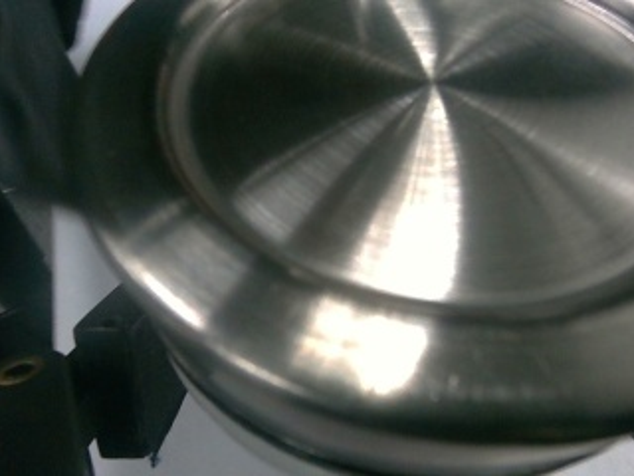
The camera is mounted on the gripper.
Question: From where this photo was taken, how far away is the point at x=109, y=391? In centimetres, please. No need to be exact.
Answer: 7 cm, roughly.

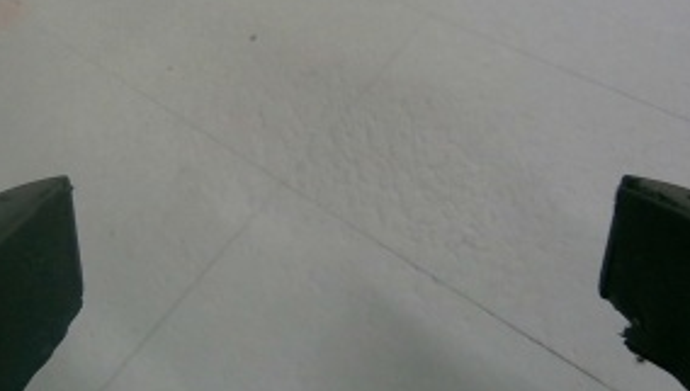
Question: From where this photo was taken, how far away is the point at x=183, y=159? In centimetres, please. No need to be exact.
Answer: 17 cm, roughly.

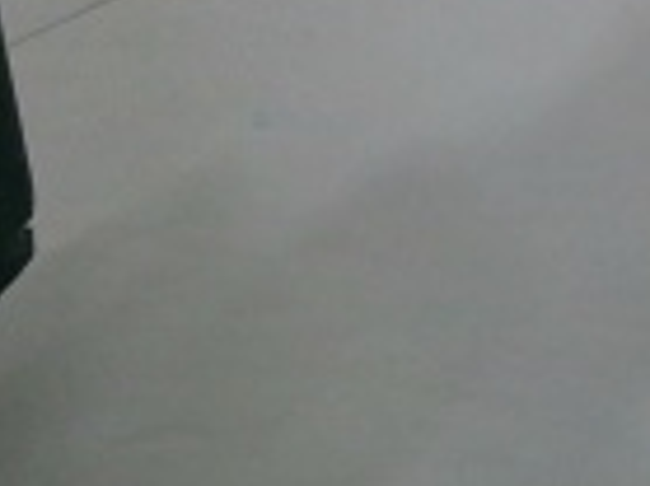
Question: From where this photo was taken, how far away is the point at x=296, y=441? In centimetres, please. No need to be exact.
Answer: 12 cm, roughly.

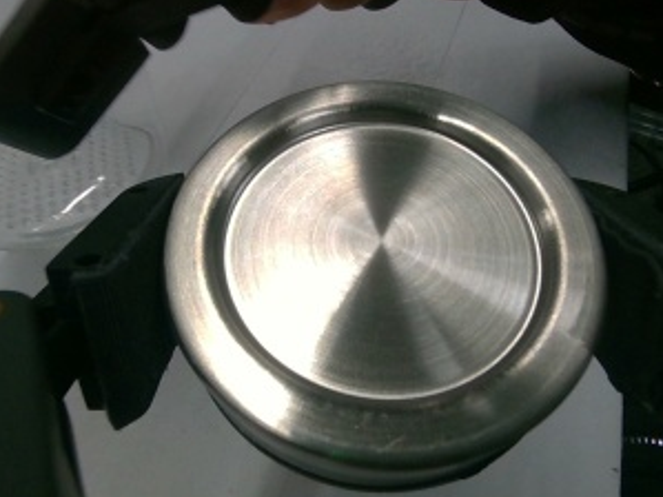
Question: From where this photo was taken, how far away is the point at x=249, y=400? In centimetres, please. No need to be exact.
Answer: 7 cm, roughly.

